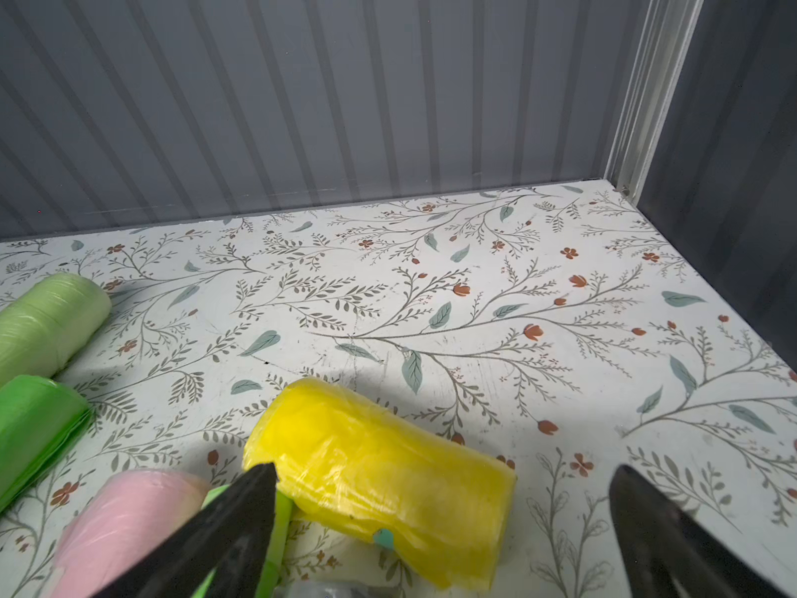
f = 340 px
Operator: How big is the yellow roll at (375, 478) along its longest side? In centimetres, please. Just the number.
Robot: 13.1
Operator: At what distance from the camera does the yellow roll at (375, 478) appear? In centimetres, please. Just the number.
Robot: 15.3
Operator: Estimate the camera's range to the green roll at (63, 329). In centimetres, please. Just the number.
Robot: 25.5
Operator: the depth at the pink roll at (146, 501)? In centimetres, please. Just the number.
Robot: 15.0
